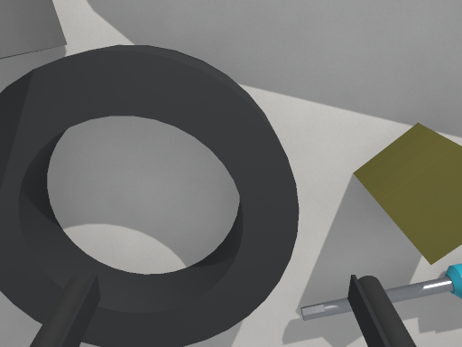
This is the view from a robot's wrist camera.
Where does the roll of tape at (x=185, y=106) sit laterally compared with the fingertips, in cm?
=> 1.2 centimeters to the left
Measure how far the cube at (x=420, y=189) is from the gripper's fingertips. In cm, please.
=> 6.9 centimeters
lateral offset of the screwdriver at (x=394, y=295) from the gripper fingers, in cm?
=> 7.2 centimeters to the right
